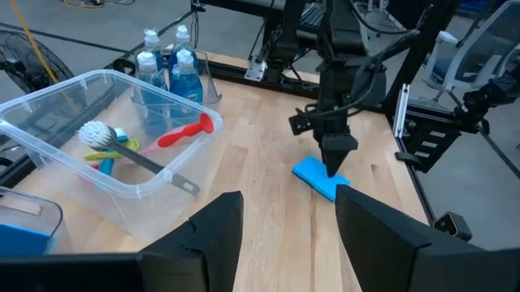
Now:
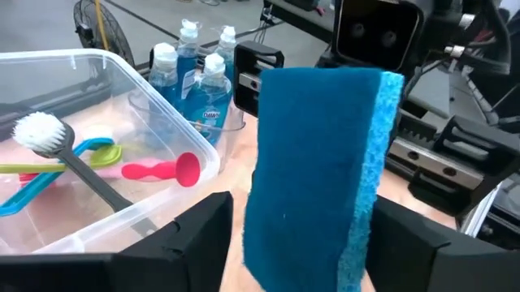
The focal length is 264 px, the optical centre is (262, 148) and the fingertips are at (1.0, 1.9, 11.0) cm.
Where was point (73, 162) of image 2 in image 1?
[121, 149]
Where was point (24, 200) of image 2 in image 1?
[107, 175]
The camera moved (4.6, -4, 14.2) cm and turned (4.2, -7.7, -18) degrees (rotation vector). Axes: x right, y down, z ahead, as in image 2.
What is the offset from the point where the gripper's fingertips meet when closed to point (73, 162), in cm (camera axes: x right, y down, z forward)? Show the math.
Same point in image 1: (121, 149)
Lens distortion: small
Corrected for the turn = (121, 149) rotated by (-4.2, 7.7, 18) degrees = (167, 132)
Shift in x = 167 − 73 = 94 px
Pixels from centre = 167 − 262 = -95 px
Depth = (focal length × move right − pixels from centre × move ahead) / shift = (264 × 4.6 − (-95) × 14.2) / 94 = (1214.4 − (-1349)) / 94 = 2563.4 / 94 = 27.3 cm
Right of the camera ≈ -19.8 cm
Down from the camera ≈ 1.5 cm
From the fingertips = (right, down, depth) − fingertips = (-19.8, 1.5, 27.3) − (1.0, 1.9, 11.0) = (-20.8, -0.4, 16.3) cm
Is that point where the fingertips would close? no
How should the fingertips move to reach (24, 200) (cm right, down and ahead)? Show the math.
Same point in image 1: (107, 175)
Lens distortion: small
Corrected for the turn = (107, 175) rotated by (-4.2, 7.7, 18) degrees = (147, 151)
Shift in x = 147 − 24 = 123 px
Pixels from centre = 147 − 262 = -115 px
Depth = (focal length × move right − pixels from centre × move ahead) / shift = (264 × 4.6 − (-115) × 14.2) / 123 = (1214.4 − (-1633)) / 123 = 2847.4 / 123 = 23.1 cm
Right of the camera ≈ -21.1 cm
Down from the camera ≈ 4.7 cm
From the fingertips = (right, down, depth) − fingertips = (-21.1, 4.7, 23.1) − (1.0, 1.9, 11.0) = (-22.1, 2.8, 12.1) cm
Is that point where the fingertips would close? no
